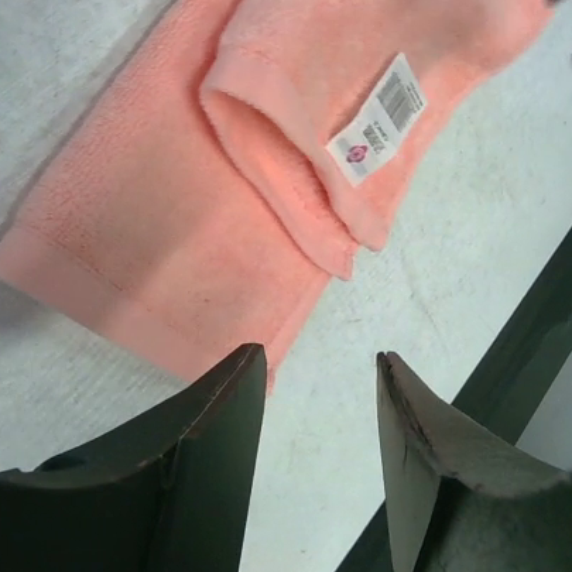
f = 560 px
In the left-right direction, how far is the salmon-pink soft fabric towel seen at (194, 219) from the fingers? 5 cm left to line up with the salmon-pink soft fabric towel seen at (194, 219).
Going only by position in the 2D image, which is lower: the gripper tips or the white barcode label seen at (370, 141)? The gripper tips are lower in the 2D image.
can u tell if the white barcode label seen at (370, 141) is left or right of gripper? Right, judging by the image.
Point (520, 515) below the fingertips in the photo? Yes.
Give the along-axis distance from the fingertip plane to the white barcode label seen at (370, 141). 11 cm ahead.
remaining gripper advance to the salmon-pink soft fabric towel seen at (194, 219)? Approximately 7 cm.
